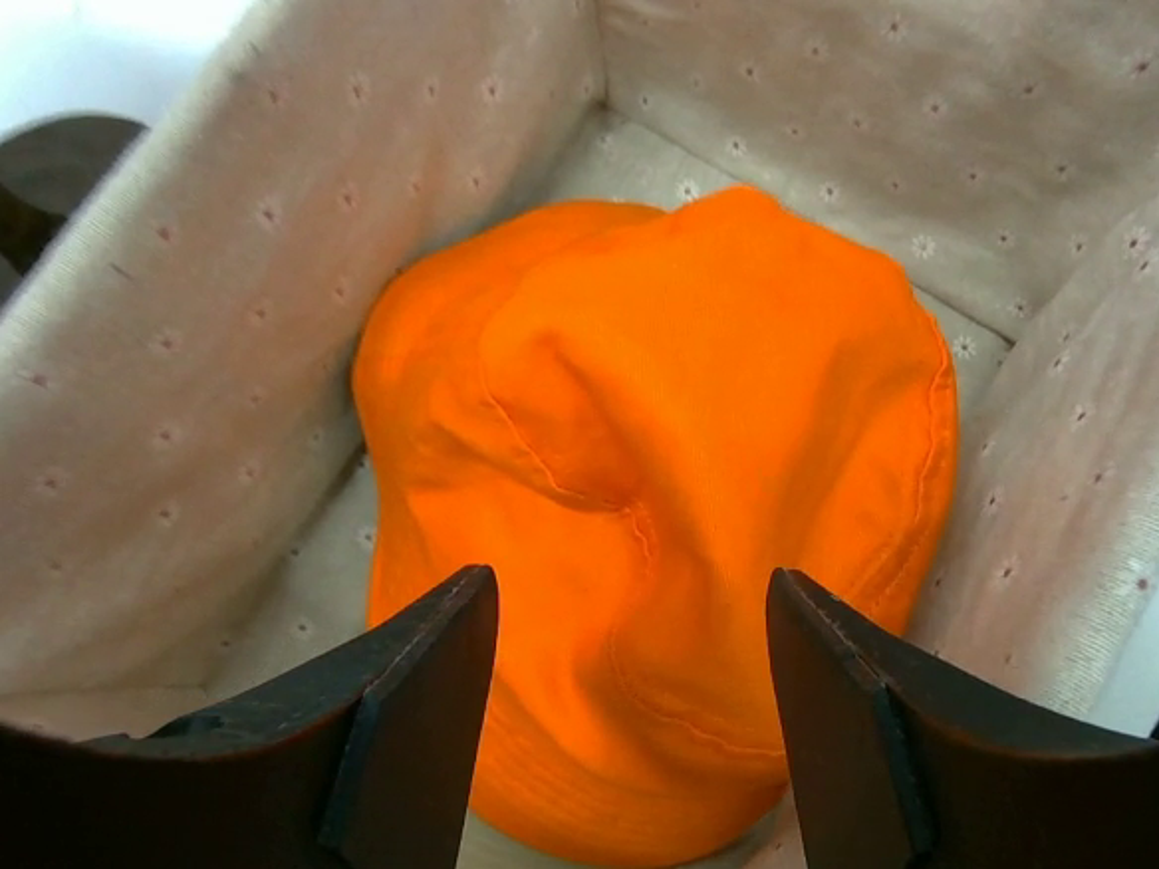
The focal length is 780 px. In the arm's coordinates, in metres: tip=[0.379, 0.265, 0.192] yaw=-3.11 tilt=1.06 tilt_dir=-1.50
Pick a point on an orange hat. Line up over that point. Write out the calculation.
Orange hat: pixel (638, 407)
Where the gripper would land: (637, 587)
Gap right in the picture ~ 0.003 m
Gap up in the picture ~ 0.037 m
Picture right, in the arm's axes = (cos(yaw), sin(yaw)) = (cos(-3.11), sin(-3.11)) = (-1.000, -0.032)
Picture up, in the arm's axes = (-sin(yaw), cos(yaw)) = (0.032, -1.000)
Move = gap right * picture right + gap up * picture up = 0.003 * (-1.000, -0.032) + 0.037 * (0.032, -1.000) = (-0.002, -0.037) m
Goal = tip + move = (0.379, 0.265) + (-0.002, -0.037) = (0.377, 0.228) m
Length of the move = sqrt((-0.002)**2 + (-0.037)**2) = 0.037 m
Lined up before moving (within 0.02 m)? 0.037 >= 0.02, so no
